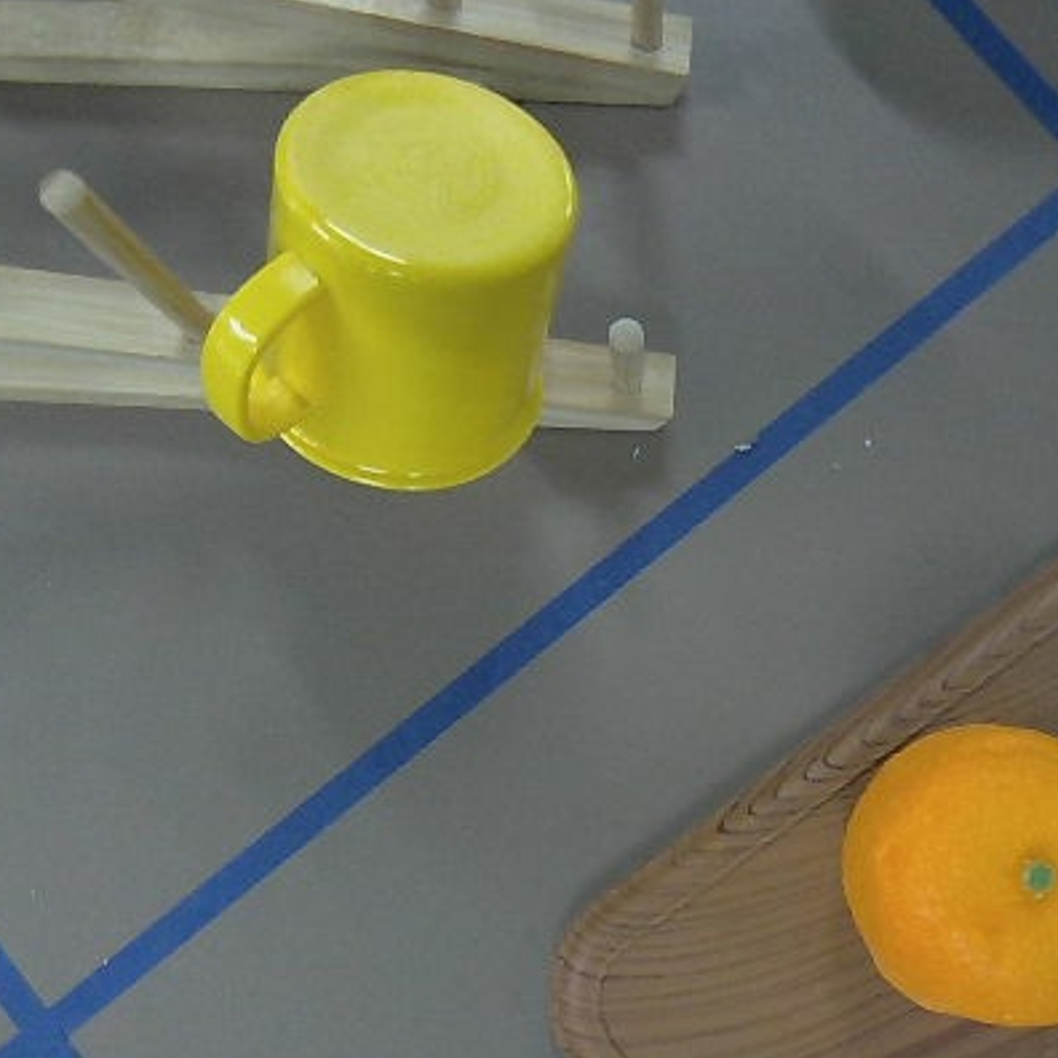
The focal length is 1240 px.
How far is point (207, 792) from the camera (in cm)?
36.0
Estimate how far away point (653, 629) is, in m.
0.359
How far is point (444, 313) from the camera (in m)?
0.260
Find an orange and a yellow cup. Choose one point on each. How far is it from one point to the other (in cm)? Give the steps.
Orange: pixel (1005, 866), depth ≈ 28.3 cm
Yellow cup: pixel (383, 351), depth ≈ 26.9 cm
Difference in the image plane ≈ 18.1 cm
Depth difference = 28.3 - 26.9 = 1.4 cm
Total distance = √(difference in the image plane² + depth difference²) = √(18.1² + 1.4²) = 18.2 cm
